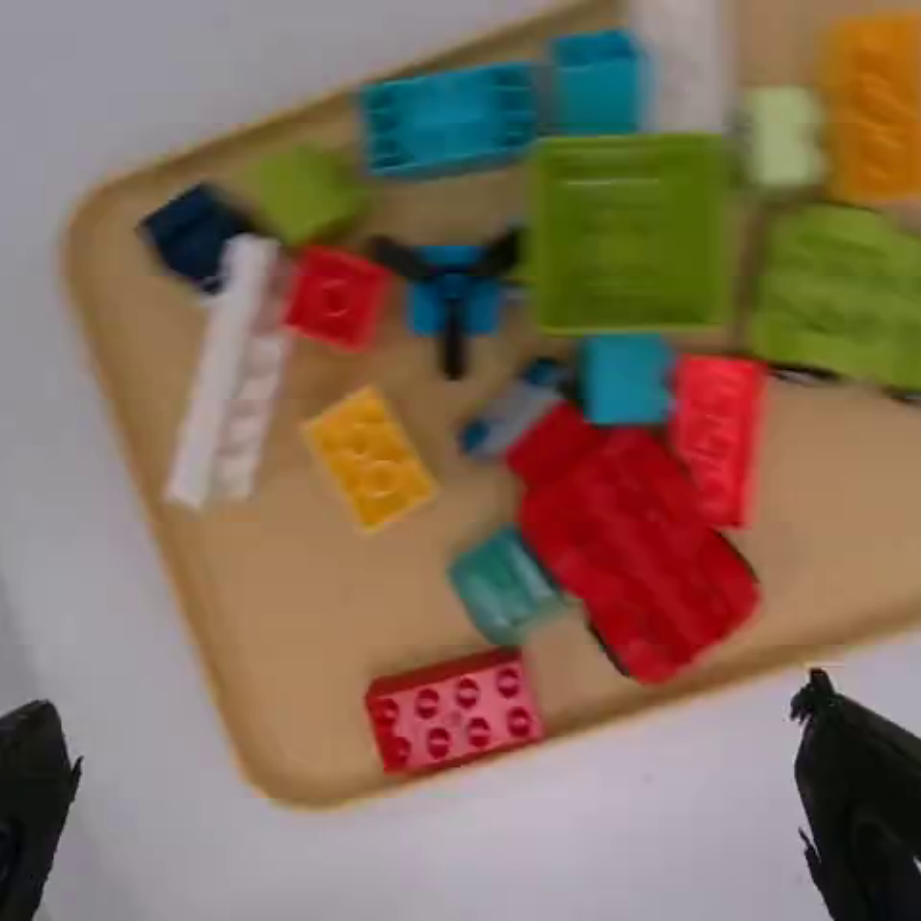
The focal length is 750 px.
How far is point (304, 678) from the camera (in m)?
0.31
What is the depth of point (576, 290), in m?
0.26
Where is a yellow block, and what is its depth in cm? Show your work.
Position in the image: (369, 455)
Edge pixels: (335, 404), (402, 514)
Apparent size = √((402 − 335)² + (514 − 404)²) = 129 px
Physical size ≈ 4.8 cm
Distance = focal length × physical size / apparent size = 750 × 4.8 / 129 = 27.9 cm
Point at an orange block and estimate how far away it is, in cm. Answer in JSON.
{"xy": [879, 108], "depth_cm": 26.2}
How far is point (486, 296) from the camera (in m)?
0.28
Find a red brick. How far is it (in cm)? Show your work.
Position in the image: (455, 712)
Edge pixels: (373, 733), (533, 692)
Apparent size = √((533 − 373)² + (733 − 692)²) = 165 px
Physical size ≈ 6.4 cm
Distance = focal length × physical size / apparent size = 750 × 6.4 / 165 = 29.1 cm
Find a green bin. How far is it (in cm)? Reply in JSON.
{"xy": [628, 229], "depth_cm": 26.5}
